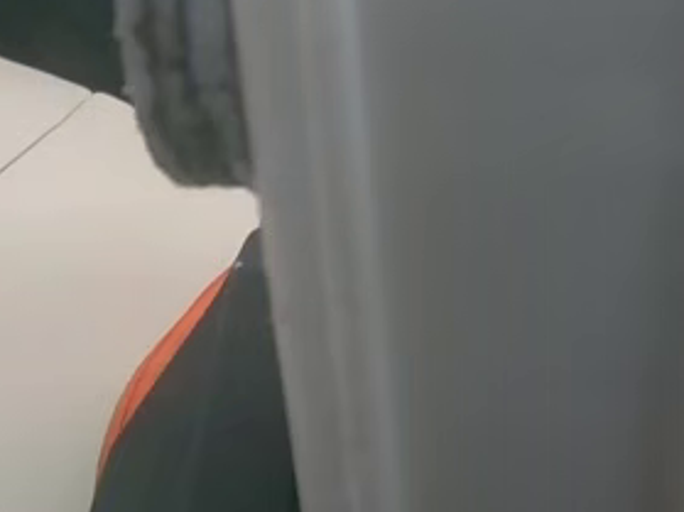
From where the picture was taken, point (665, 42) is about 5.7 cm away.
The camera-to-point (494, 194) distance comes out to 6.0 cm.
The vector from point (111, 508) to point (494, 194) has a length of 3.2 cm.
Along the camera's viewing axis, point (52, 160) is 62.6 cm out.
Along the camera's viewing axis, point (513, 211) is 6.0 cm out.
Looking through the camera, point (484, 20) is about 5.6 cm away.
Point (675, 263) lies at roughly 6.2 cm from the camera.
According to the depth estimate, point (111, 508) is 6.6 cm from the camera.
